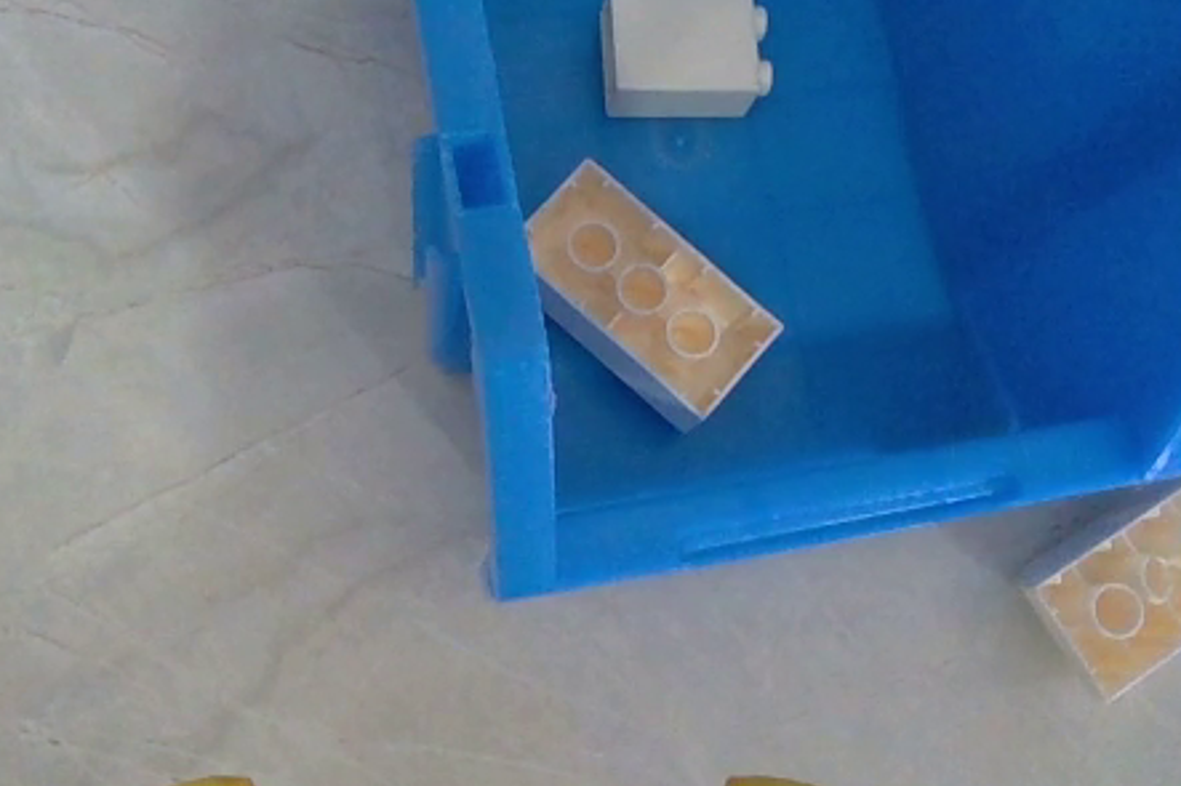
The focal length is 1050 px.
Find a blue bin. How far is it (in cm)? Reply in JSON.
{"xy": [1033, 198], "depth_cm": 24.2}
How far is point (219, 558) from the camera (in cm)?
26.2
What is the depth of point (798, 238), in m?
0.283
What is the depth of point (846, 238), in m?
0.284
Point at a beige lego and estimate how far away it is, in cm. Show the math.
Location: (665, 318)
Opposite edges: (538, 209), (737, 383)
Size in pixels = sqrt((737 - 538)^2 + (383 - 209)^2) = 264 px
True size: about 6.4 cm
Depth = focal length * true size / size in pixels = 1050 * 6.4 / 264 = 25.5 cm
